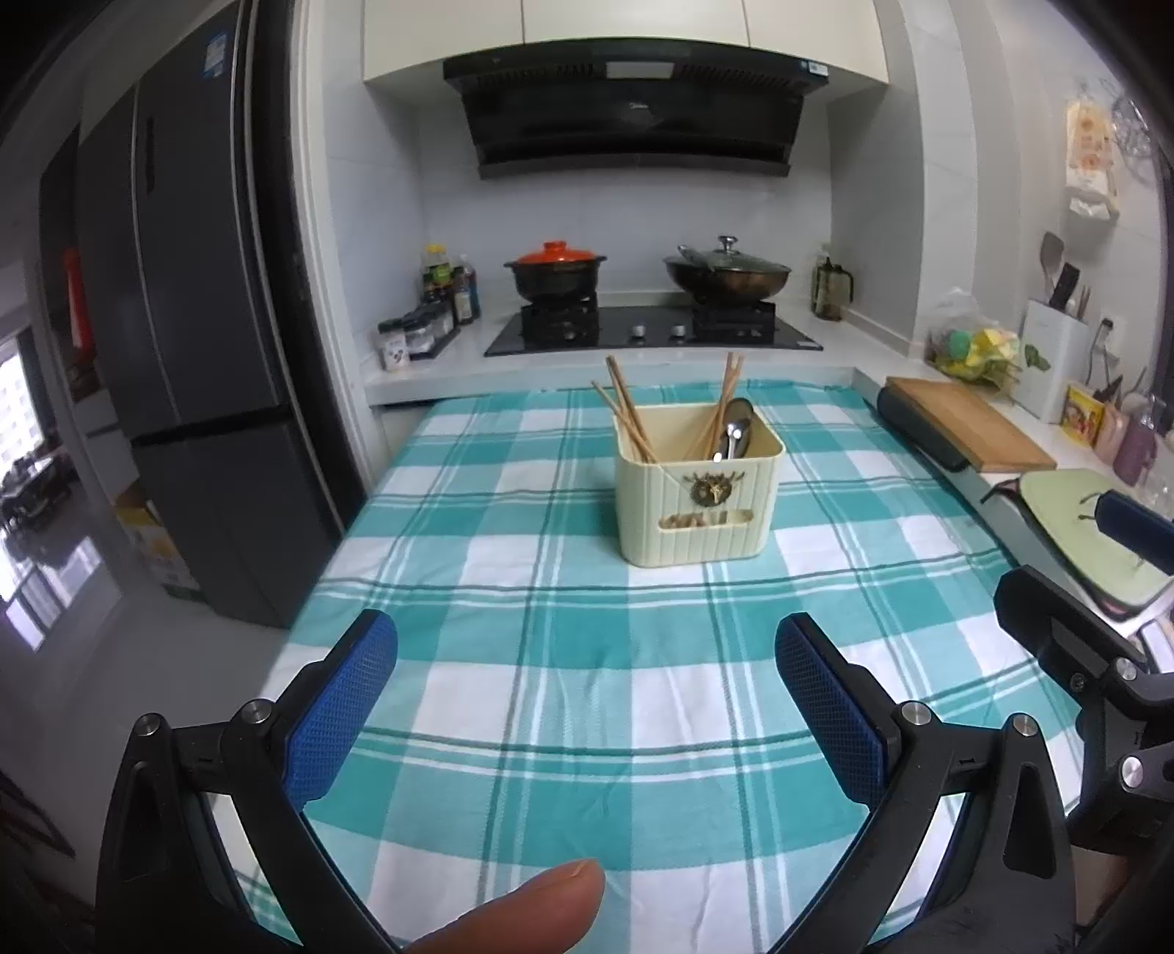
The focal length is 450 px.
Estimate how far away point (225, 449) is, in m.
0.884
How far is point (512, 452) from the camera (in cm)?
68.2
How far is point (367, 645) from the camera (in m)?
0.092
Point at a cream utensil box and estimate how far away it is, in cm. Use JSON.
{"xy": [679, 511], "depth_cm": 42.3}
